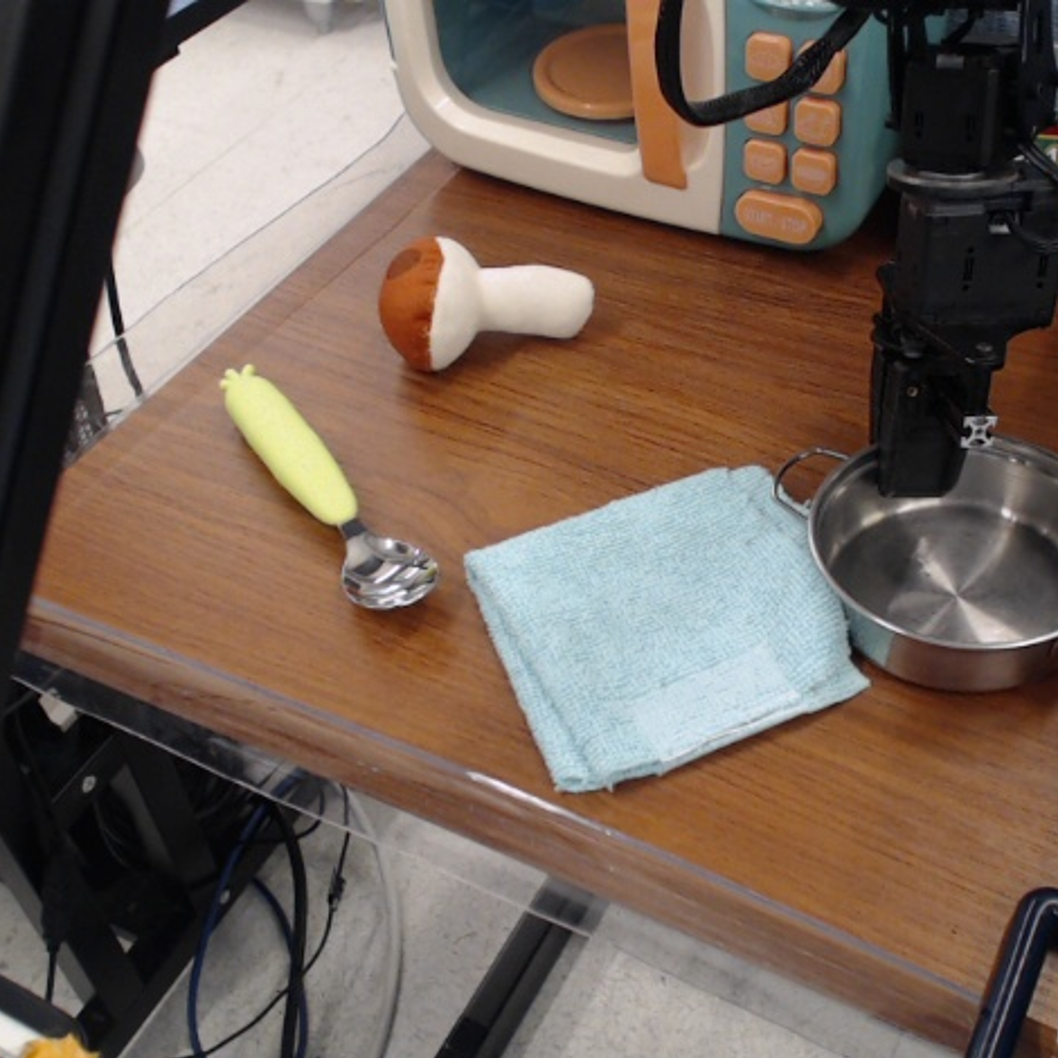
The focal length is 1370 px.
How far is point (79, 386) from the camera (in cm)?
16.8
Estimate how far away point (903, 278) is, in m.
0.445
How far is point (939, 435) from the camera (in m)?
0.458
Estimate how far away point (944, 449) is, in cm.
46.1
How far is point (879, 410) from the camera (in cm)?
47.0
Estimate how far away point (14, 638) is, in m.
0.172
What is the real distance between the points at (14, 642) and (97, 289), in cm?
4.6
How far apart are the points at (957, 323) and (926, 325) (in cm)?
1.0
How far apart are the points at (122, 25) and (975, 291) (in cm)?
32.0
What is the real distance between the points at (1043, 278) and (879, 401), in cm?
6.8
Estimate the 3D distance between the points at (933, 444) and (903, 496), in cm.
2.1
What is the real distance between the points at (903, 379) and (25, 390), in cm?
31.8
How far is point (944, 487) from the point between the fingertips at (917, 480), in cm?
1.3
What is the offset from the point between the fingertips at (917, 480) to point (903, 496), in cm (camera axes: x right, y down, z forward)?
-0.6, 0.6, -1.1
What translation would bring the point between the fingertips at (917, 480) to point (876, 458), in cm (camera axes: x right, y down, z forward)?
-1.4, -0.8, 0.1
